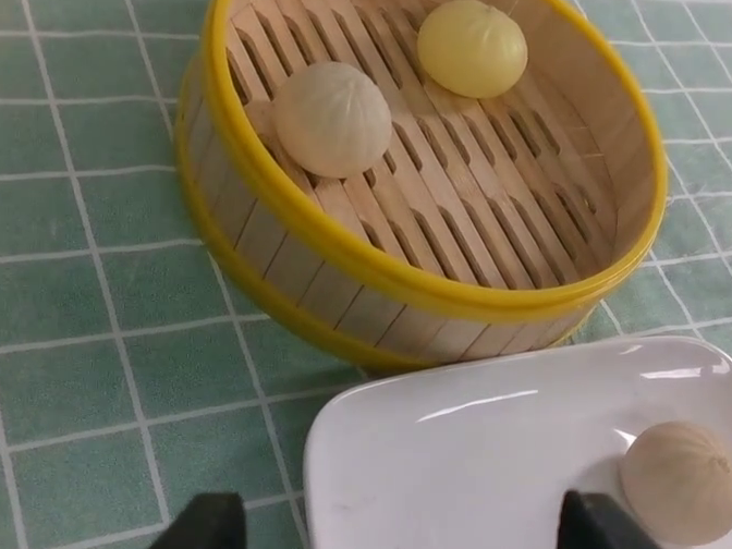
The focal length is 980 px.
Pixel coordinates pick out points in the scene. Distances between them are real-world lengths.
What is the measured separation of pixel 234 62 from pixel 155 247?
99 mm

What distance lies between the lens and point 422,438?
1.324ft

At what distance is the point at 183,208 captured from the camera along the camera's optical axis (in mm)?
435

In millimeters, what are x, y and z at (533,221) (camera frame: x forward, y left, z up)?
(471, -80, 25)

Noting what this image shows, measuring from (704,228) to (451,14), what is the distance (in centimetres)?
20.0

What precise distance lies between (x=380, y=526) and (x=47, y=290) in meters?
0.160

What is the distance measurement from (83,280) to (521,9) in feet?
0.864

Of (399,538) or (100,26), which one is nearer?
(399,538)

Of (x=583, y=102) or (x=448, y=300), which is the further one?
(x=583, y=102)

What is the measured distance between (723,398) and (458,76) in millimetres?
207

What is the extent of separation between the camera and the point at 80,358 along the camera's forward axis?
377mm

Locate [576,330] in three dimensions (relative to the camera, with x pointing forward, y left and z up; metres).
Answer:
(0.482, -0.103, -0.028)

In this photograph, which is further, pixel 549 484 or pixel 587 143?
pixel 587 143

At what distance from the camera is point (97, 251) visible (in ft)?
1.335

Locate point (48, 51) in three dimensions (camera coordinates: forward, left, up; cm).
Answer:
(45.7, 14.6, 10.2)

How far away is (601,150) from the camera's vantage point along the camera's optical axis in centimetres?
50.2

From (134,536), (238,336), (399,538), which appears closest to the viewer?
(134,536)

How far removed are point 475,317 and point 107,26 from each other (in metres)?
0.234

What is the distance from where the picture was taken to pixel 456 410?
41.7 centimetres

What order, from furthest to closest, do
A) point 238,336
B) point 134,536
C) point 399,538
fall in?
point 238,336 > point 399,538 > point 134,536

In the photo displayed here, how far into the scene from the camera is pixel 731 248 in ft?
1.849

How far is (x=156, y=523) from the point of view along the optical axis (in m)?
0.352

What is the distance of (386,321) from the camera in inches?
15.54
